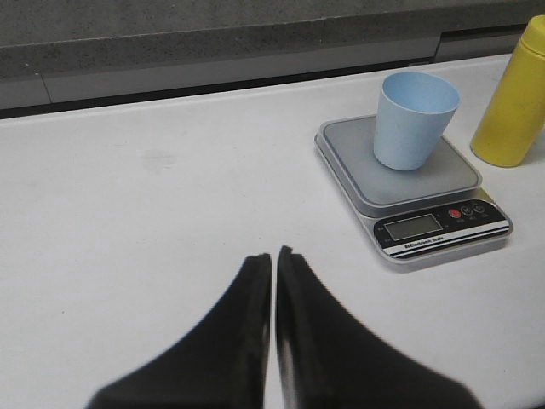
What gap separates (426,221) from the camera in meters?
0.420

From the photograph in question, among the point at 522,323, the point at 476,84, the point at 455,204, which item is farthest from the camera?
the point at 476,84

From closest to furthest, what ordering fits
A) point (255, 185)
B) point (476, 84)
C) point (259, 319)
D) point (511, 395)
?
point (259, 319) → point (511, 395) → point (255, 185) → point (476, 84)

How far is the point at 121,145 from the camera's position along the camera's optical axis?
516 mm

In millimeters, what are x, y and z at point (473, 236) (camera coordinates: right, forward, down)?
(195, 409, 49)

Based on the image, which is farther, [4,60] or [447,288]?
[4,60]

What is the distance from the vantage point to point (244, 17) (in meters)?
0.568

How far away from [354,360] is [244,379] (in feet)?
0.058

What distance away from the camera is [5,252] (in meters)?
0.397

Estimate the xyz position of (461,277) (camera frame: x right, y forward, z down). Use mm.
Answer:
(179, 400, 87)

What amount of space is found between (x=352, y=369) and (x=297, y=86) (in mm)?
596

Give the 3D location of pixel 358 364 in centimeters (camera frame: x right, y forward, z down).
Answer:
(1.3, 6.6, 2.8)

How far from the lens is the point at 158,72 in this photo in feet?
1.873

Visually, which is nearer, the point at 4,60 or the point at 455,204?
the point at 455,204

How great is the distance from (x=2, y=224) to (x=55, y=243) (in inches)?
2.52

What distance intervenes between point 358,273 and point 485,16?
1.639 feet

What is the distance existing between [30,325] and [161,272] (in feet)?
0.363

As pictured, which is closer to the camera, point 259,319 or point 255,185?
point 259,319

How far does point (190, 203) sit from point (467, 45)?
21.71 inches

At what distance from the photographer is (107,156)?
0.501 m

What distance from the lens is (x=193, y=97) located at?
1.959 feet

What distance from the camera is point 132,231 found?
1.383 feet

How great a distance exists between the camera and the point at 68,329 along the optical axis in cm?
34.6
